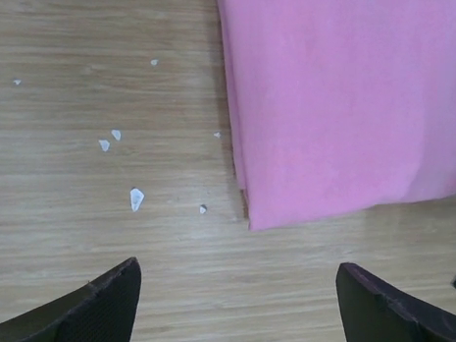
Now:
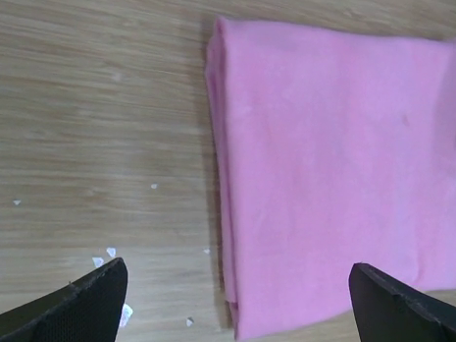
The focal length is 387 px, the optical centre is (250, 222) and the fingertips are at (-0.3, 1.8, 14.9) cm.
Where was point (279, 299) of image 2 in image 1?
[294, 188]
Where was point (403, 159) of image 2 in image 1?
out of view
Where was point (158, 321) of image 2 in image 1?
[171, 207]
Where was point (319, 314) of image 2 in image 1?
[341, 206]
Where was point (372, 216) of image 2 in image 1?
[410, 92]
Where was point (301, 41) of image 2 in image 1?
out of view
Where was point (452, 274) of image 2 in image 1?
out of view
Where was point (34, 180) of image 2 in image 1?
[30, 58]
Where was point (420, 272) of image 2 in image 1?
out of view
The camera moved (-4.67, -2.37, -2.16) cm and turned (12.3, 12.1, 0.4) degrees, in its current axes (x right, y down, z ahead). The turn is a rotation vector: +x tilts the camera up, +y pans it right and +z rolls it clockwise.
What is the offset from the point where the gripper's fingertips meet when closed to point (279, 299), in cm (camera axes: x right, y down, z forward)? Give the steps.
Match in image 1: (294, 188)
Lens distortion: small
With the camera's turn undone = (294, 188) rotated by (-12.3, -12.1, -0.4) degrees = (212, 272)
Disparity in x = 212 − 279 = -67 px
Pixels from centre = 212 − 250 = -38 px
Depth = (focal length × move right − pixels from centre × move ahead) / disparity = (387 × (-4.67) − (-38) × (-2.16)) / (-67) = (-1807.29 − 82.08) / (-67) = -1889.37 / (-67) = 28.2 cm
Right of the camera = (x − centre x) × depth / focal length = (279 − 250) × 28.2 / 387 = 2.1 cm
Down from the camera = (y − centre y) × depth / focal length = (299 − 222) × 28.2 / 387 = 5.6 cm
From the fingertips = (right, down, depth) − fingertips = (2.1, 5.6, 28.2) − (-0.3, 1.8, 14.9) = (2.4, 3.8, 13.3) cm
Would closing now pinch that exact spot? no
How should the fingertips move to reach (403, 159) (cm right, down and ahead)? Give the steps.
Match in image 1: out of view, so can't triangulate
Depth ≈ 30.2 cm
Right of the camera ≈ 12.1 cm
Down from the camera ≈ -4.9 cm
From the fingertips = (right, down, depth) − fingertips = (12.1, -4.9, 30.2) − (-0.3, 1.8, 14.9) = (12.4, -6.7, 15.3) cm
Would closing now pinch that exact spot? no
